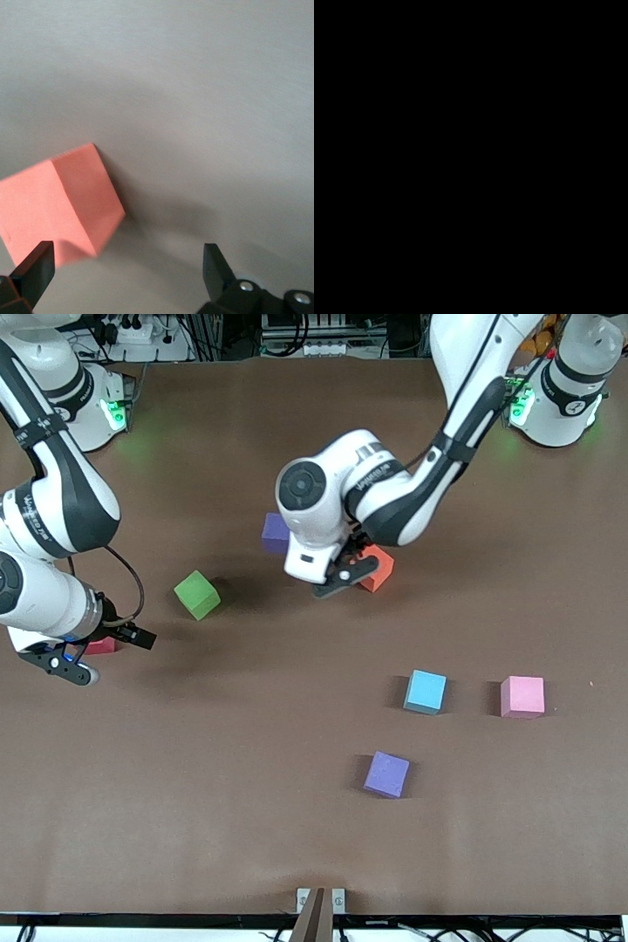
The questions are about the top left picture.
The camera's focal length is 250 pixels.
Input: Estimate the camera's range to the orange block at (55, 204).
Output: The camera sees the orange block at (55, 204) at a depth of 0.146 metres.
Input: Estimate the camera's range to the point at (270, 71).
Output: The camera sees the point at (270, 71) at a depth of 0.165 metres.
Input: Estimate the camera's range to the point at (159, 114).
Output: The camera sees the point at (159, 114) at a depth of 0.182 metres.
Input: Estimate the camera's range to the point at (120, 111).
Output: The camera sees the point at (120, 111) at a depth of 0.186 metres.
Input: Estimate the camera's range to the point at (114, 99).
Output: The camera sees the point at (114, 99) at a depth of 0.185 metres.
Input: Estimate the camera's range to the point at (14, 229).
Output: The camera sees the point at (14, 229) at a depth of 0.154 metres.
